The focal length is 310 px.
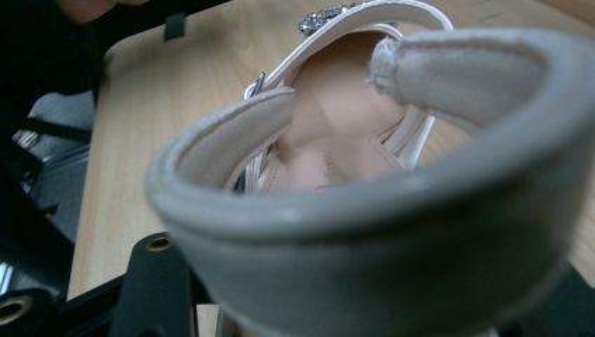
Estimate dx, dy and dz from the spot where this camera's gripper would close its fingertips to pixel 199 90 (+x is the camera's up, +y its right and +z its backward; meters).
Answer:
(0.067, -0.081, -0.113)

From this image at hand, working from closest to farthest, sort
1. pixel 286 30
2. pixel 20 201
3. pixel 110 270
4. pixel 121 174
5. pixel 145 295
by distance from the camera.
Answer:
pixel 145 295 → pixel 110 270 → pixel 121 174 → pixel 286 30 → pixel 20 201

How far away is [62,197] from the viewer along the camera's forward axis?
3.639ft

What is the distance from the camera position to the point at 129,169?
190mm

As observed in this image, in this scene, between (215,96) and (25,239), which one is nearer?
(215,96)

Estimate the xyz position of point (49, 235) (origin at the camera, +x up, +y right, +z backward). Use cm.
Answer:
(-7.0, -26.1, -32.0)

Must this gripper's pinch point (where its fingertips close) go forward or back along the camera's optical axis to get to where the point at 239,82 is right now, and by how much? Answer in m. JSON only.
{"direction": "forward", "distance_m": 0.110}

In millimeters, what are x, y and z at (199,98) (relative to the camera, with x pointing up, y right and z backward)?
(51, -69, -220)

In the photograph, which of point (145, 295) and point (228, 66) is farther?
point (228, 66)

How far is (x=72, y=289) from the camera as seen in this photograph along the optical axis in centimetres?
14.6

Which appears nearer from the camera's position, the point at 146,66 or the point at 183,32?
the point at 146,66

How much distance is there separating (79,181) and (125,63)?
1103 mm

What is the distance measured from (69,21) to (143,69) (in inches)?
2.28

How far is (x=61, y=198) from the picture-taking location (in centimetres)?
110.7

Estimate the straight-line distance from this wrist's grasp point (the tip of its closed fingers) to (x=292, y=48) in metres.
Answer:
0.160

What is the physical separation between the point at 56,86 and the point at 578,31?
1.313ft

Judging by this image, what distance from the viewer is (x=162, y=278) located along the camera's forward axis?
6.7cm

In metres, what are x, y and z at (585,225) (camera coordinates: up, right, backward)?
(-0.022, 0.114, -0.119)

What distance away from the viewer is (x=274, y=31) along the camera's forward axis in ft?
0.838

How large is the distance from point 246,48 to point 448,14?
15.6cm

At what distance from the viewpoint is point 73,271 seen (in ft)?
0.503

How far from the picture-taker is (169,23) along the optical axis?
0.303m

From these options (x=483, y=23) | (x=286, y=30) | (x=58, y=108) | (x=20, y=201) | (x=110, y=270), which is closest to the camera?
(x=110, y=270)

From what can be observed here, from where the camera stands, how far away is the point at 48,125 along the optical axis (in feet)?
3.765

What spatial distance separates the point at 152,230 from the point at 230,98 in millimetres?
102

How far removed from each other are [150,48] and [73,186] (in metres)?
1.117

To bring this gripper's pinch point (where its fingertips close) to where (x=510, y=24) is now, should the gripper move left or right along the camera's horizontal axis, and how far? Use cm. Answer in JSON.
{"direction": "right", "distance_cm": 13.5}
